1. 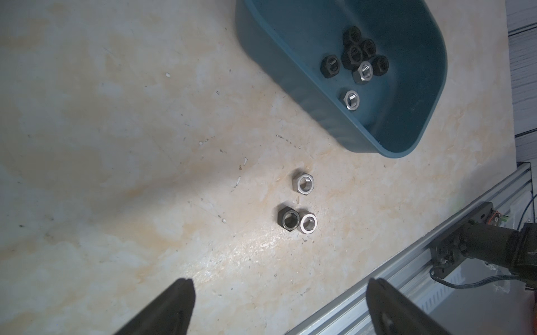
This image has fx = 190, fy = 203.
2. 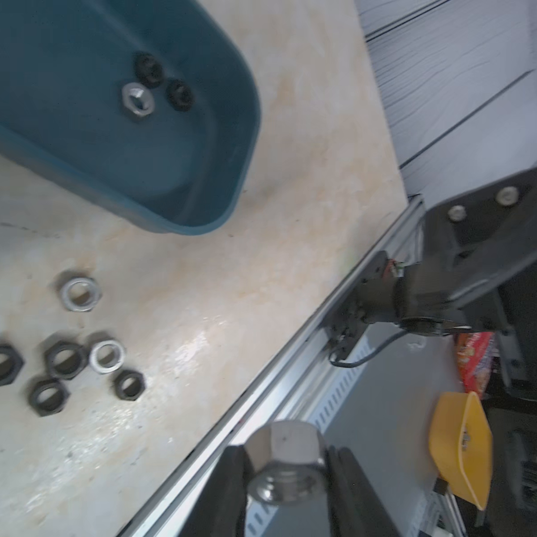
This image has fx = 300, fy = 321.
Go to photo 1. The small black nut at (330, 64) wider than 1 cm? Yes
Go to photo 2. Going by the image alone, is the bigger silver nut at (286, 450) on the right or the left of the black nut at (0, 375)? Right
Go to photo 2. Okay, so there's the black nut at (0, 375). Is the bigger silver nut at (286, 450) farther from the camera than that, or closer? Closer
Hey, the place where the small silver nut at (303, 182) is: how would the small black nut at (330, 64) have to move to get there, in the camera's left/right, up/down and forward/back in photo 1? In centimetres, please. Left by 3.5 cm, down by 13.8 cm and back by 0.0 cm
